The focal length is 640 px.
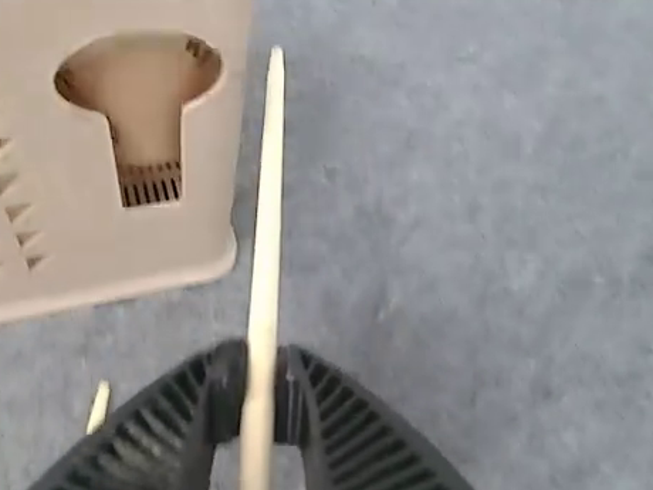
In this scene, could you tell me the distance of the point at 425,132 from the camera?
37.2cm

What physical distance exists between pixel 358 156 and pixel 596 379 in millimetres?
163

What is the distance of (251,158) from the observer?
1.118 feet

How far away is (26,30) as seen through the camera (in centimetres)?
16.4

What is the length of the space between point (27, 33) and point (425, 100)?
10.36 inches

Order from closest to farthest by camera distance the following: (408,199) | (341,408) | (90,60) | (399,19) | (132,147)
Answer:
(341,408)
(90,60)
(132,147)
(408,199)
(399,19)

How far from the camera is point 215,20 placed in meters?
0.179

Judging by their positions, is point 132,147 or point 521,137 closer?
point 132,147

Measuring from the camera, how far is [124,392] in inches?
10.13

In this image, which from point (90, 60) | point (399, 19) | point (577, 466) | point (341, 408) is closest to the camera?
point (341, 408)

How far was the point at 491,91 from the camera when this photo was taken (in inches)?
15.78

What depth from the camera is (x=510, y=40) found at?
43.4 centimetres

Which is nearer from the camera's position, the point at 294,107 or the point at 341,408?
the point at 341,408

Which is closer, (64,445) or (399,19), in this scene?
(64,445)

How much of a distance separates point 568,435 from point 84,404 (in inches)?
7.94

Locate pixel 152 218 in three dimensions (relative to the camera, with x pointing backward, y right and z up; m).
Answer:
(-0.246, -0.067, 0.010)

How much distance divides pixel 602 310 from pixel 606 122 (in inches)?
5.49

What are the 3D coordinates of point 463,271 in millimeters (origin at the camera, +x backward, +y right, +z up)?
(-318, 68, -13)

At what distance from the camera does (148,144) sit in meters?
0.218

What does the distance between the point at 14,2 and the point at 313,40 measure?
0.267 m

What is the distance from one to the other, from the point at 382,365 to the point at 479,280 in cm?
7.1

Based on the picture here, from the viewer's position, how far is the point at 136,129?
21.2 centimetres

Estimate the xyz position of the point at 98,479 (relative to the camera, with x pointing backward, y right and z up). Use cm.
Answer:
(-8.9, -3.2, -3.3)
